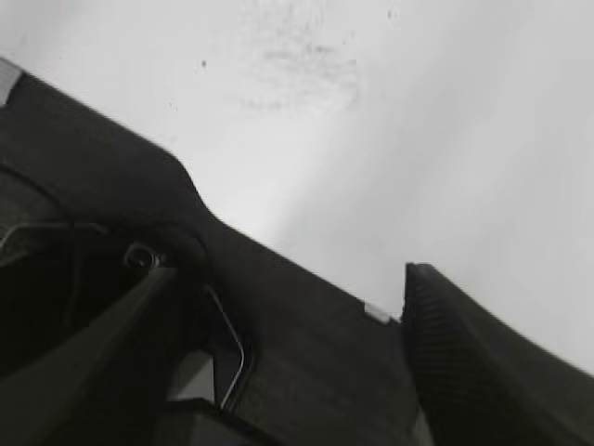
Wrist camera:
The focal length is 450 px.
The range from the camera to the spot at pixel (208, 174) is 312 millimetres.
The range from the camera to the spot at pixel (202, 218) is 1051 millimetres.
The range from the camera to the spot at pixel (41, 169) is 1052 millimetres.
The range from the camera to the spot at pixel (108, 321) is 90 millimetres.
